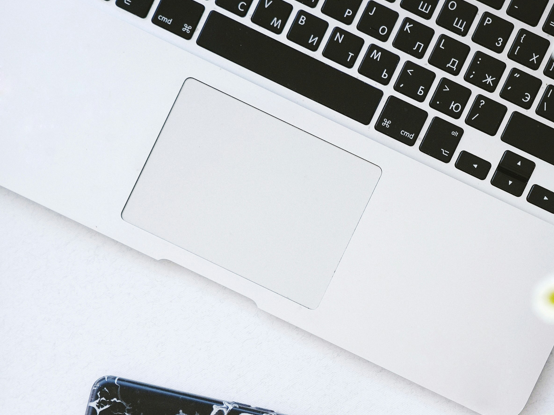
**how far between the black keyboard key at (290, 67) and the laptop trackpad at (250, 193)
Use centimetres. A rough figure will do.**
Around 6 cm

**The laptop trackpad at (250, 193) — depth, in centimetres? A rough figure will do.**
Around 54 cm

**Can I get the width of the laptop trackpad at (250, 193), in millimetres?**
Around 108 mm

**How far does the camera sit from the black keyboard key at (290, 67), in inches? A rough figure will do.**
Around 21 in

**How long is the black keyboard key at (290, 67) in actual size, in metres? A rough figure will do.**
Around 0.09 m

